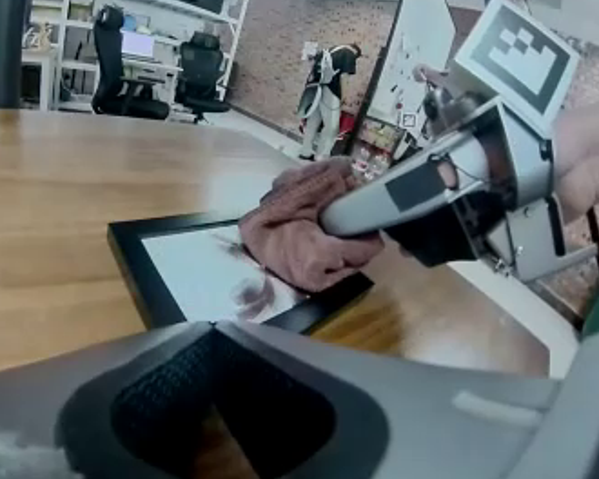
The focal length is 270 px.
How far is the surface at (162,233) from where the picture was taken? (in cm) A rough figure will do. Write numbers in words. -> Sixteen centimetres
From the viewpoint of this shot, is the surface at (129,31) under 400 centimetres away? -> Yes
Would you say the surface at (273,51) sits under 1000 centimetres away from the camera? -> Yes
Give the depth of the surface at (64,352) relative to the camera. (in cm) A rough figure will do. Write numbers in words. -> Nine centimetres
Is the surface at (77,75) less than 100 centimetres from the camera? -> No
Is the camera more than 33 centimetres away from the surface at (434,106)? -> No
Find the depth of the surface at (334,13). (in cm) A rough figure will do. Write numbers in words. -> Three hundred thirty-three centimetres
